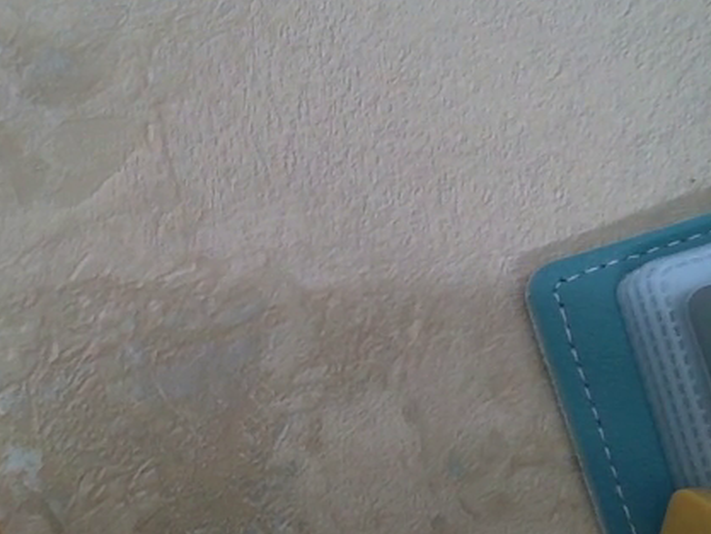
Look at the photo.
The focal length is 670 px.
The photo places the point at <357, 75> at a depth of 104 millimetres.
The z-distance from the camera to the point at <662, 429> is 94 millimetres.
From the lens, the point at <249, 517> is about 98 millimetres away.
The depth of the point at <590, 127> is 105 millimetres.
Along the camera's viewing axis, the point at <573, 420> is 97 millimetres out.
